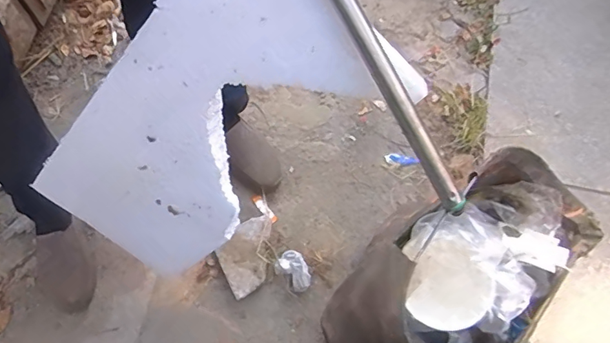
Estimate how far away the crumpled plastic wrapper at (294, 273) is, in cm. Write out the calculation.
Edge pixels: (280, 254), (309, 287)
Physical span ≈ 8.2 cm
Apparent span = √((309 - 280)² + (287 - 254)²) = 44 px
Focal length ≈ 480 px
Distance from the camera = focal length × physical span / apparent span = 480 × 8.2 / 44 = 89.5 cm
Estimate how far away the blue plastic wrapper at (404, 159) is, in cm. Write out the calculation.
Edge pixels: (384, 157), (419, 162)
Physical span ≈ 7.4 cm
Apparent span = √((419 - 384)² + (162 - 157)²) = 35 px
Distance from the camera = focal length × physical span / apparent span = 480 × 7.4 / 35 = 101.5 cm
